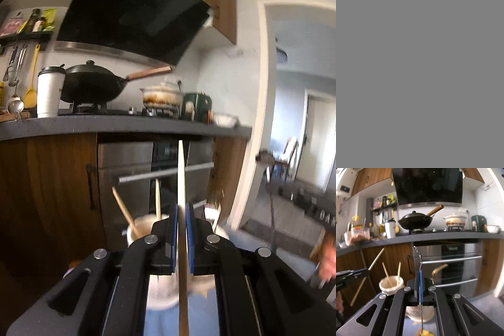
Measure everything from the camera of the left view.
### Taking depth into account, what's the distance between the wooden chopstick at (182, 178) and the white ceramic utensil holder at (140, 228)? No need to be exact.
0.11 m

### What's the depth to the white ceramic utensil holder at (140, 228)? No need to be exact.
0.21 m

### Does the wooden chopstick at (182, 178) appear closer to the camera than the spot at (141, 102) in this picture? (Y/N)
Y

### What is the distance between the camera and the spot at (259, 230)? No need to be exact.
1.20 m

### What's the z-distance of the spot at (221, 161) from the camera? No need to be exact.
0.92 m

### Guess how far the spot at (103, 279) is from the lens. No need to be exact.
0.05 m

